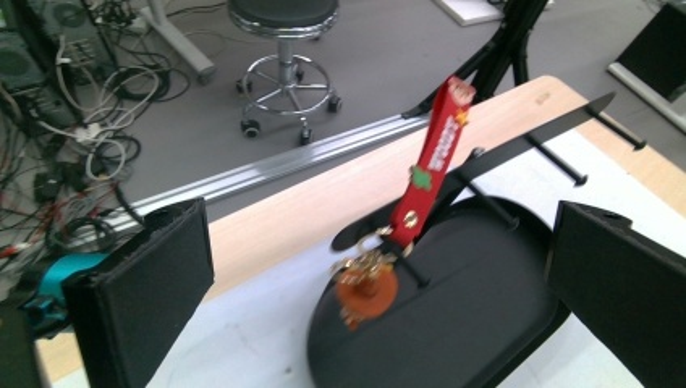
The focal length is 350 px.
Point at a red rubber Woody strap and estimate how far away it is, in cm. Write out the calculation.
Location: (450, 102)
Opposite edges: (400, 245), (461, 81)
Apparent size = √((461 - 400)² + (245 - 81)²) = 175 px
Real size ≈ 9.3 cm
Distance from the camera = focal length × real size / apparent size = 350 × 9.3 / 175 = 18.6 cm
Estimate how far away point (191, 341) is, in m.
0.31
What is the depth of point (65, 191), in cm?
105.6
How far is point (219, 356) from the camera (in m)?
0.30
